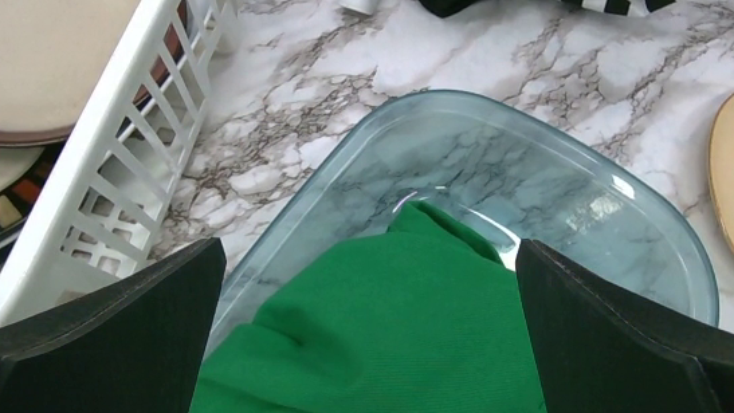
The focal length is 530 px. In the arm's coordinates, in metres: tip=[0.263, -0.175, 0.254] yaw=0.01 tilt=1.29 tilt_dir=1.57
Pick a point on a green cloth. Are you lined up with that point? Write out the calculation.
Green cloth: pixel (380, 381)
Where the gripper would land, going straight down: (374, 329)
Error right in the picture ~ 0.003 m
Error up in the picture ~ -0.026 m
Picture right, in the arm's axes = (cos(yaw), sin(yaw)) = (cos(0.01), sin(0.01)) = (1.000, 0.010)
Picture up, in the arm's axes = (-sin(yaw), cos(yaw)) = (-0.010, 1.000)
Move = error right * picture right + error up * picture up = 0.003 * (1.000, 0.010) + (-0.026) * (-0.010, 1.000) = (0.003, -0.026) m
Goal = tip + move = (0.263, -0.175) + (0.003, -0.026) = (0.266, -0.201) m
Length of the move = sqrt(0.003**2 + (-0.026)**2) = 0.026 m
Lined up (within 0.02 m)? 0.026 >= 0.02, so no
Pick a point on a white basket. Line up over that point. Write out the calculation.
White basket: pixel (117, 200)
Where the gripper would land, going straight down: (374, 329)
Error right in the picture ~ -0.151 m
Error up in the picture ~ 0.074 m
Picture right, in the arm's axes = (cos(yaw), sin(yaw)) = (cos(0.01), sin(0.01)) = (1.000, 0.010)
Picture up, in the arm's axes = (-sin(yaw), cos(yaw)) = (-0.010, 1.000)
Move = error right * picture right + error up * picture up = -0.151 * (1.000, 0.010) + 0.074 * (-0.010, 1.000) = (-0.152, 0.072) m
Goal = tip + move = (0.263, -0.175) + (-0.152, 0.072) = (0.111, -0.103) m
Length of the move = sqrt((-0.152)**2 + 0.072**2) = 0.168 m
Lined up before the move (within 0.02 m)? 0.168 >= 0.02, so no
